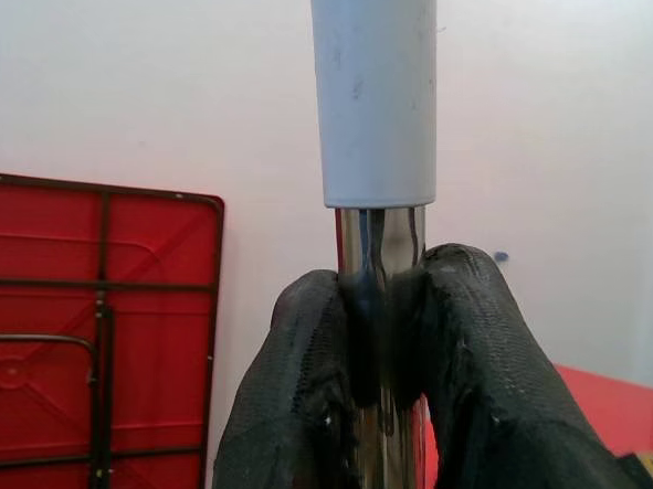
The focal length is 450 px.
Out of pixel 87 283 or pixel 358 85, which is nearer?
pixel 358 85

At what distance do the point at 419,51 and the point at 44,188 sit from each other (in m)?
1.03

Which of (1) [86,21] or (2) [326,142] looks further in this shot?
(1) [86,21]

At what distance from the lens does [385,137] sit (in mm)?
76

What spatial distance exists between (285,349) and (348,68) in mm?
47

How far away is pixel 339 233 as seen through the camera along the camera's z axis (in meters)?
0.08

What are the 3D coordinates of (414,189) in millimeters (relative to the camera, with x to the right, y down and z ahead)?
(15, -10, 78)

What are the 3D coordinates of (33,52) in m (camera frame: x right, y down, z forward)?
(-0.591, -0.388, 0.906)

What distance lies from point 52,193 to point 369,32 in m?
1.02

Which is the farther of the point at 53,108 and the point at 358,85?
the point at 53,108

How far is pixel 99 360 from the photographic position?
0.96 metres

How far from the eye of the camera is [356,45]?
0.244ft

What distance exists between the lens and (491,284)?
0.246 feet

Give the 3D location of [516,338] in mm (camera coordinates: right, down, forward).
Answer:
(27, 13, 62)

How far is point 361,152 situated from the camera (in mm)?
77

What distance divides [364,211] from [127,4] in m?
1.08

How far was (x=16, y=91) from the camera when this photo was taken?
90.2 centimetres

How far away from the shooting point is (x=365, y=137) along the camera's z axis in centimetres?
7.6

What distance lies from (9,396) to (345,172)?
1122mm

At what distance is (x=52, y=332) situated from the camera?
944mm

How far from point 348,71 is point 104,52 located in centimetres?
105.2
